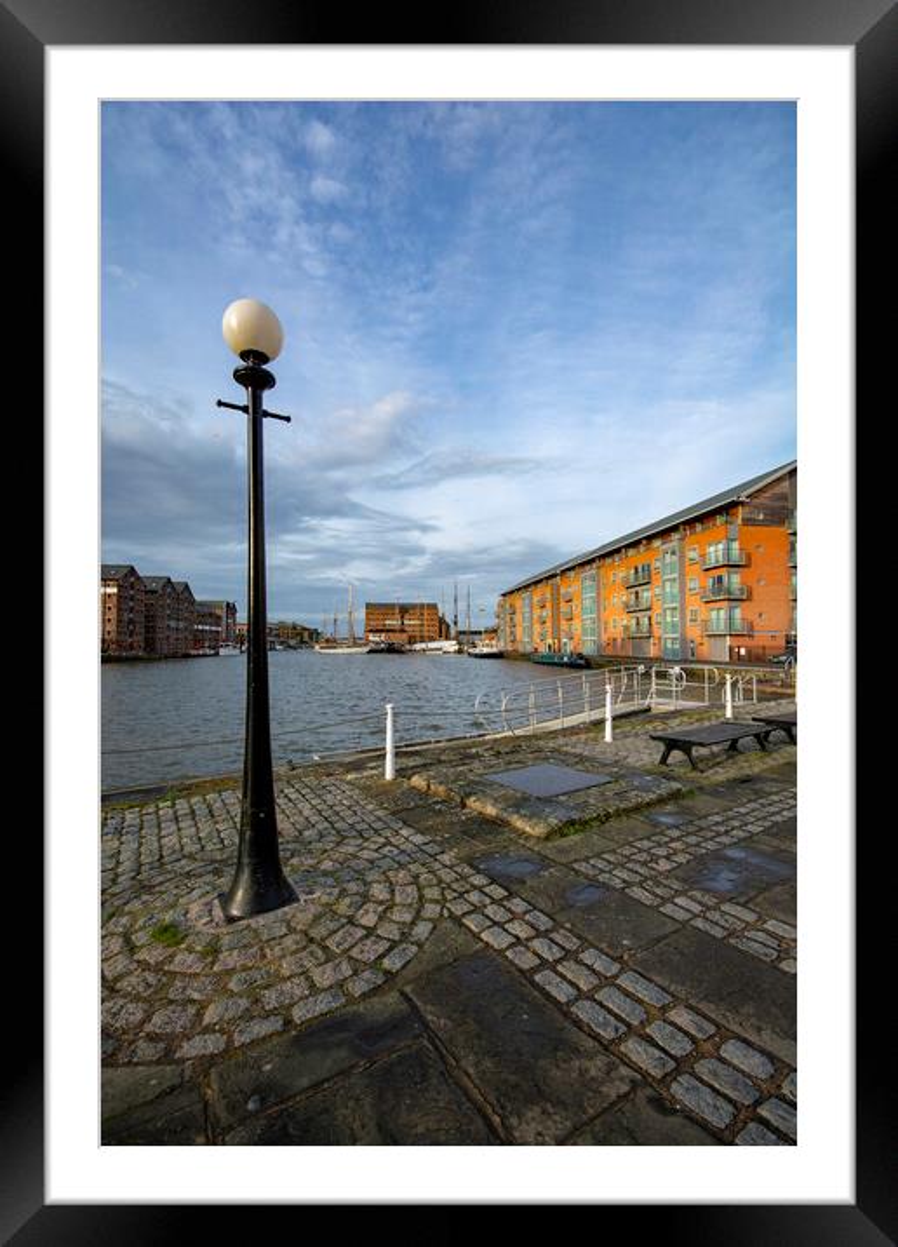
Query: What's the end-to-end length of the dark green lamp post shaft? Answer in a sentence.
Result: The estimated length of the dark green lamp post shaft is 3.30 m.
